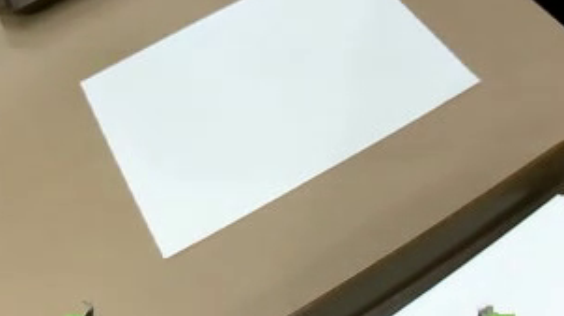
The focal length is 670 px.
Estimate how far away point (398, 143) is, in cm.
52.8
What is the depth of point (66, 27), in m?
0.66
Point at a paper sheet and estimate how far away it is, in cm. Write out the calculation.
Location: (288, 81)
Edges: (122, 171), (410, 13)
Size in pixels = √((410 - 122)² + (171 - 13)²) = 328 px
Real size ≈ 29.2 cm
Distance from the camera = focal length × real size / size in pixels = 670 × 29.2 / 328 = 59.6 cm
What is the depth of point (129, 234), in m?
0.52
